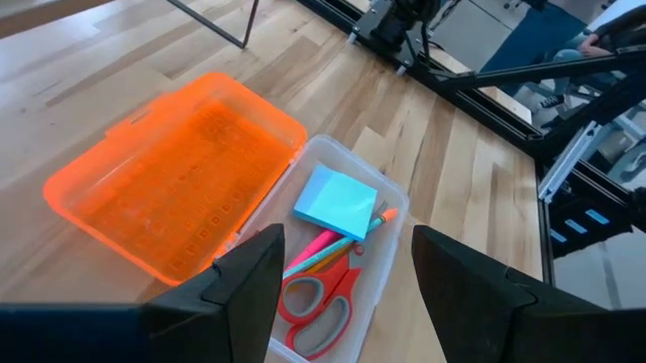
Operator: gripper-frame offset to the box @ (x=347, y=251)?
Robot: right: 11 mm, down: 117 mm and forward: 184 mm
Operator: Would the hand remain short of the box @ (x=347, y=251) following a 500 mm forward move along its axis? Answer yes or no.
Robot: no
